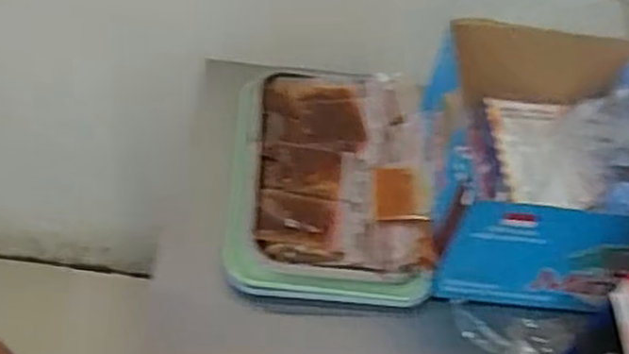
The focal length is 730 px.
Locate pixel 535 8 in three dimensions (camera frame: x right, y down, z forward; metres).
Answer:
(0.310, -0.236, 1.042)

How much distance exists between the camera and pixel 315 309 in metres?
0.79

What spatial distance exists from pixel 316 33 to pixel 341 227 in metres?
0.38

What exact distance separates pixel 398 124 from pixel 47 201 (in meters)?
0.76

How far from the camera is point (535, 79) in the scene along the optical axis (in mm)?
863

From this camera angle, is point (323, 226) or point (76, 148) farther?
point (76, 148)

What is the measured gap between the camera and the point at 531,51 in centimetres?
83.4

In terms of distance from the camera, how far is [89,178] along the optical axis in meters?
1.32

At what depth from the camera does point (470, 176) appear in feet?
2.33

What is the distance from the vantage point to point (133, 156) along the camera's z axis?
1273 millimetres

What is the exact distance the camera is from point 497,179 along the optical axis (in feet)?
2.78

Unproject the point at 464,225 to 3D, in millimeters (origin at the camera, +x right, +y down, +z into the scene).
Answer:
(144, 46, 712)

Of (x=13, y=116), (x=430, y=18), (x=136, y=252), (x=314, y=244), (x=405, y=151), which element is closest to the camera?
(x=314, y=244)

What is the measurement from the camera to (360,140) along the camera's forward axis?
2.876ft

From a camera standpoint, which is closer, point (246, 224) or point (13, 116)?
point (246, 224)

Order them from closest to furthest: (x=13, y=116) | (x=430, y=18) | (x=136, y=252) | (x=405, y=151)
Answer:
(x=405, y=151) < (x=430, y=18) < (x=13, y=116) < (x=136, y=252)

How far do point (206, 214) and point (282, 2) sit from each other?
17.74 inches

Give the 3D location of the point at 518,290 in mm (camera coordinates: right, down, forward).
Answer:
(216, 120, 789)

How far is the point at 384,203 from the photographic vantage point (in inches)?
34.10

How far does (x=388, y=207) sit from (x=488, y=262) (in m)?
0.15

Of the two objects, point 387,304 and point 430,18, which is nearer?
point 387,304

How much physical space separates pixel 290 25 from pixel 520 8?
1.067ft

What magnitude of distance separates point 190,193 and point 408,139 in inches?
21.69
